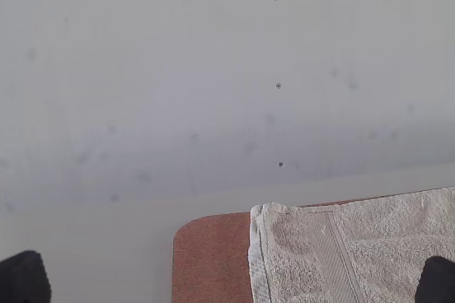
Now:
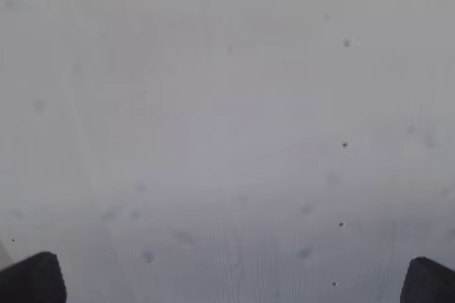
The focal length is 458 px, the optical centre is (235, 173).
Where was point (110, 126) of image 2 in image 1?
[87, 73]
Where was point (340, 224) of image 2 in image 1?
[280, 164]
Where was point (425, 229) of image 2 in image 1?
[358, 171]
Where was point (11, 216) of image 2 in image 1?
out of view
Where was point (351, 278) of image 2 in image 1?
hidden
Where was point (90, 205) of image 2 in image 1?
[65, 148]
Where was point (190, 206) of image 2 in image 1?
[150, 145]
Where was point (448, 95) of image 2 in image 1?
[364, 45]
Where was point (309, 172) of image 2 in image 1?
[249, 112]
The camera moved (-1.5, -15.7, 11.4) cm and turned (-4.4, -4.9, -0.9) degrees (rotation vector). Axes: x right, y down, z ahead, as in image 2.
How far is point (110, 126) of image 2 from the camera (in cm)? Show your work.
In image 1: (87, 73)
Lens distortion: too large to triangulate
Depth by eye ≈ 58.0 cm
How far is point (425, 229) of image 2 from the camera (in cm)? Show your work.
In image 1: (358, 171)
Lens distortion: too large to triangulate
Depth by eye ≈ 70.2 cm
